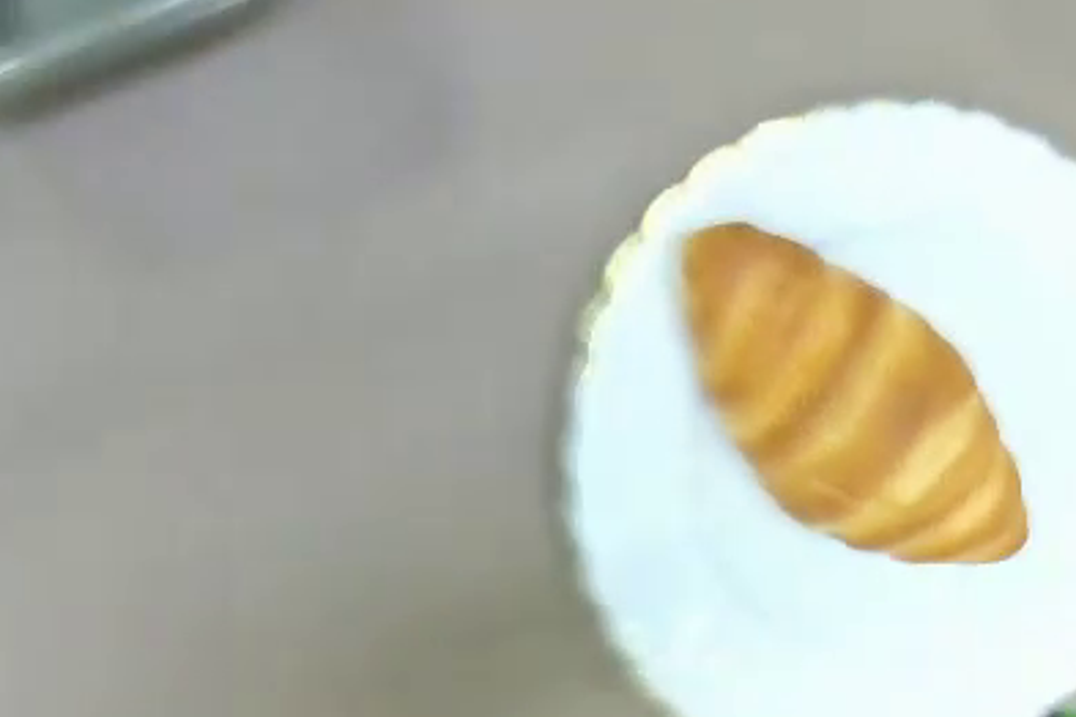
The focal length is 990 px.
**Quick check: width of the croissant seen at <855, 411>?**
Somewhere near 6.6 centimeters.

